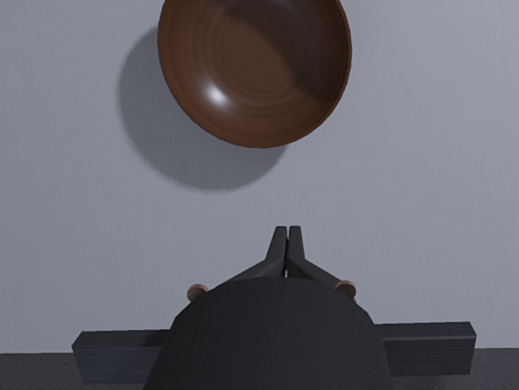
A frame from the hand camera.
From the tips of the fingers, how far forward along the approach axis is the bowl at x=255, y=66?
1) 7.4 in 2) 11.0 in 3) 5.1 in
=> 2
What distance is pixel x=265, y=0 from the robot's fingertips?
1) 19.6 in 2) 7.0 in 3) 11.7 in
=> 3
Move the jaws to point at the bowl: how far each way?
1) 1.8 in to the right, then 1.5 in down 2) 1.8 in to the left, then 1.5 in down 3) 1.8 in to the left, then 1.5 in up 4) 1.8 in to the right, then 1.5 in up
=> 3
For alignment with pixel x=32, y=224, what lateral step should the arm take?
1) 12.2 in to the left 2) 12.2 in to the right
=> 1
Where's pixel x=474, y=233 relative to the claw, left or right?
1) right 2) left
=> 1
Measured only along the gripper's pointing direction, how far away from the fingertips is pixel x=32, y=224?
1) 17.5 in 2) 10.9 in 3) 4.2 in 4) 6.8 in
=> 2
